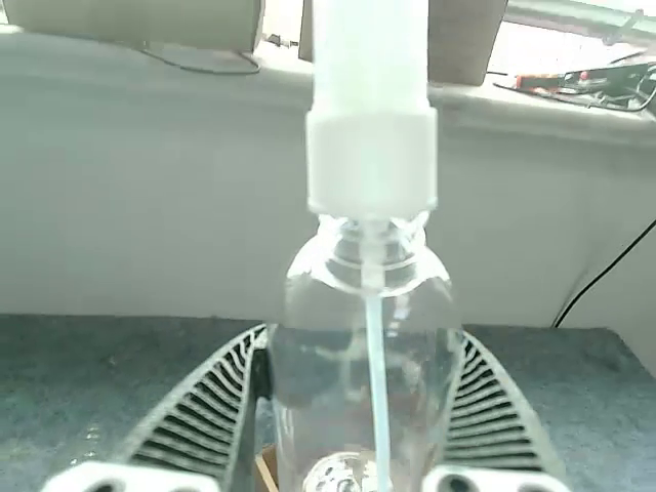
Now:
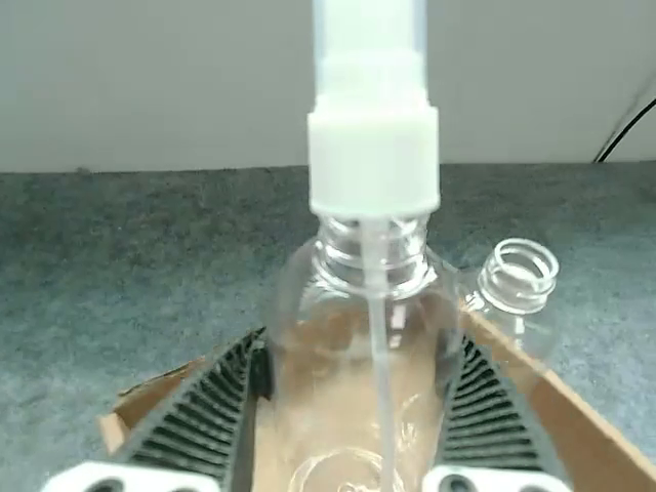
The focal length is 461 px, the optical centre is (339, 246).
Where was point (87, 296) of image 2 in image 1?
hidden
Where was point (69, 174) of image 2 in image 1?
[202, 319]
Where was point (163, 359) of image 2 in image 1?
[266, 437]
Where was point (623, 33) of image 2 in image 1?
[555, 249]
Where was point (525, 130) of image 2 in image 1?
[497, 305]
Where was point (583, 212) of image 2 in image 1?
[537, 364]
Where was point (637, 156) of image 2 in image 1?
[583, 325]
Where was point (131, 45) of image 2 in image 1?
[257, 250]
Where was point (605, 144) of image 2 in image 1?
[557, 316]
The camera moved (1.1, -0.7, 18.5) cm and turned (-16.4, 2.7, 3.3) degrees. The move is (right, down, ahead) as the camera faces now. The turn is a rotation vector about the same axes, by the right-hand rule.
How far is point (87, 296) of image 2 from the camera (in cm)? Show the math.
Same point in image 1: hidden, so can't triangulate
Depth ≈ 24.3 cm
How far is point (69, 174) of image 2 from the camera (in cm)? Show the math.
Same point in image 1: (202, 319)
Lens distortion: small
Without the rotation = (202, 319) rotated by (16.4, -2.7, -3.3) degrees = (180, 195)
Parallax in x = 180 - 69 = 111 px
Pixels from centre = 180 - 339 = -159 px
Depth = (focal length · move right - pixels from centre · move ahead) / parallax = (461 · 1.1 - (-159) · 18.5) / 111 = (507.1 - (-2941.5)) / 111 = 3448.6 / 111 = 31.1 cm
